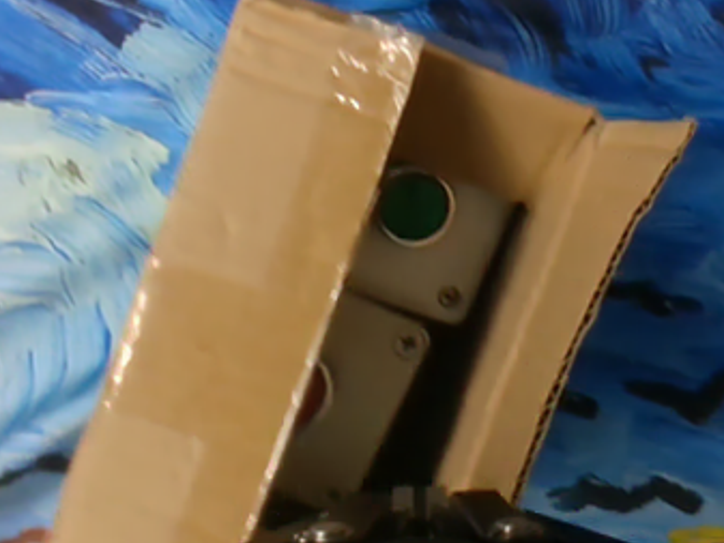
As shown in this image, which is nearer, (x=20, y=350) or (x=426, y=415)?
(x=426, y=415)

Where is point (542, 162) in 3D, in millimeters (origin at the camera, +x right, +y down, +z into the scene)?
(60, -36, 309)

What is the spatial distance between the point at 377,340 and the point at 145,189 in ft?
0.46

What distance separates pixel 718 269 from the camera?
415 millimetres

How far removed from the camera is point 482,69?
0.28 m

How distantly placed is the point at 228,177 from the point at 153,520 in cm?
10.2

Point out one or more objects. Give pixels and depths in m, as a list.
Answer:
- green button (413, 207): 0.335 m

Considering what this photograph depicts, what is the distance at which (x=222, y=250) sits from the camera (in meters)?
0.28

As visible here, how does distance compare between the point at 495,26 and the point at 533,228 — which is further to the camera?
the point at 495,26

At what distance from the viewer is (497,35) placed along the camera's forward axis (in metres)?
0.41

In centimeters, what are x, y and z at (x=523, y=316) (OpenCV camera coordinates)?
(4.9, 1.3, 28.1)

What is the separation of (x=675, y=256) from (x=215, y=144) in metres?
0.23

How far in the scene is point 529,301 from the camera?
28.1 centimetres

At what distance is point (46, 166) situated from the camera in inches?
16.63

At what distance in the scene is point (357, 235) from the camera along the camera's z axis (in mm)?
273

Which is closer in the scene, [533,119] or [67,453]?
[533,119]

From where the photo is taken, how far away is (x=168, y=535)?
286mm

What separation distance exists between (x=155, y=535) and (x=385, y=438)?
93 mm
